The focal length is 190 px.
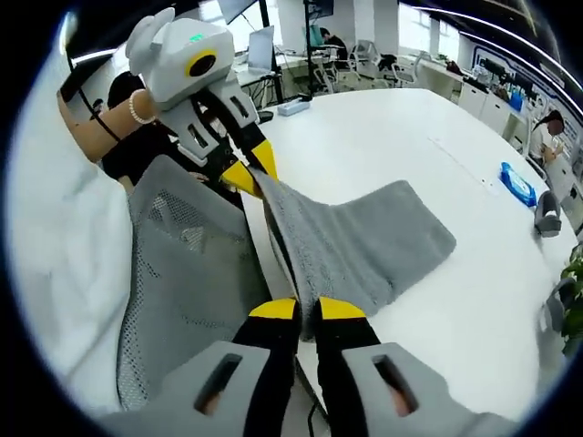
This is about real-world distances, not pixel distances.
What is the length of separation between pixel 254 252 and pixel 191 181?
0.161m

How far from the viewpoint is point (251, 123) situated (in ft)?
0.559

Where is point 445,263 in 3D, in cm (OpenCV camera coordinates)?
(24.5, 8.7, 25.2)

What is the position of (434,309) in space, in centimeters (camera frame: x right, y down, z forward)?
(20.1, 14.7, 21.2)

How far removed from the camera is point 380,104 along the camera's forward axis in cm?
65.1

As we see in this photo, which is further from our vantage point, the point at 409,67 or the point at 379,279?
the point at 409,67

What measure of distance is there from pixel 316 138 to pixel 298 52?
2656mm

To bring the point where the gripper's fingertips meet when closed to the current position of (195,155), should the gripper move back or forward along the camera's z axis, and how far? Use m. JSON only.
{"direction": "forward", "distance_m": 0.020}

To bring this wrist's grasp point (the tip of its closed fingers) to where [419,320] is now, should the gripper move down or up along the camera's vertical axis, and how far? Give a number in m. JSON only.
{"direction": "down", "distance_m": 0.101}

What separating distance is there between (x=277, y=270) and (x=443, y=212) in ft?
1.105

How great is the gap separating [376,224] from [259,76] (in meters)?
0.796

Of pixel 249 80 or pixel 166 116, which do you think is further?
pixel 249 80

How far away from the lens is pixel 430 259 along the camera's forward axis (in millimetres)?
255

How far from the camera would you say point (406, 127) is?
518mm

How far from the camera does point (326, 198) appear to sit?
36.7 centimetres

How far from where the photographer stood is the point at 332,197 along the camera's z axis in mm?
367

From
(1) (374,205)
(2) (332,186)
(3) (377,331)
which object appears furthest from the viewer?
(2) (332,186)

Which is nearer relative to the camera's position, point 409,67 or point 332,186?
point 332,186

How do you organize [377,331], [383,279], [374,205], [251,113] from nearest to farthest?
[251,113]
[377,331]
[383,279]
[374,205]

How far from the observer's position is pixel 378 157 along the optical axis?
42.8cm

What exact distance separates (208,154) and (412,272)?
0.998 ft

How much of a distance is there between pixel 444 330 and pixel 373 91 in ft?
3.201

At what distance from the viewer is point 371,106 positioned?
2.093ft

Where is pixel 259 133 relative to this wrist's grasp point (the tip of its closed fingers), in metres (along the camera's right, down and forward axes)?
(-0.053, -0.134, 0.048)

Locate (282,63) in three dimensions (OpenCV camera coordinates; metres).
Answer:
(-0.211, -1.683, 1.683)

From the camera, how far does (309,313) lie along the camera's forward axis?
10.6 centimetres

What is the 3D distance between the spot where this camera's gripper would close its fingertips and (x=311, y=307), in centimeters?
1.9
